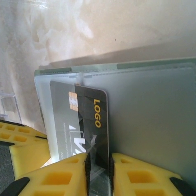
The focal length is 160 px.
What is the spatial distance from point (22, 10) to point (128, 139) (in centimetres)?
15.1

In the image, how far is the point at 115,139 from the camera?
0.084 m

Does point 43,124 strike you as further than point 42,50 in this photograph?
Yes

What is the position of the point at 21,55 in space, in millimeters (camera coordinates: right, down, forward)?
(-84, -47, 177)

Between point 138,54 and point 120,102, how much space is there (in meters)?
0.023

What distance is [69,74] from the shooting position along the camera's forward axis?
0.311 feet

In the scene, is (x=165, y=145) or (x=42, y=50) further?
(x=42, y=50)

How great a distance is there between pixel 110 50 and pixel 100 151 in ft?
0.180

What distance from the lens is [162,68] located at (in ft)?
0.200

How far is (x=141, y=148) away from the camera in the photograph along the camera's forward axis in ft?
0.244

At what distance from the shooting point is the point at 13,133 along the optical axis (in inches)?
5.49

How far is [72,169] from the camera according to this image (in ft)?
0.231

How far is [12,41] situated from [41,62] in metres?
0.074

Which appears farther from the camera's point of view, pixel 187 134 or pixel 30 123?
pixel 30 123

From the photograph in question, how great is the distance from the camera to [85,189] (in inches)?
3.06

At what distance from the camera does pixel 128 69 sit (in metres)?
0.070

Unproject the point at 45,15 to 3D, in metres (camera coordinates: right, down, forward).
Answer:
(-0.040, -0.063, 0.123)

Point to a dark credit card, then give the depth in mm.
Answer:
[87, 118], 92 mm
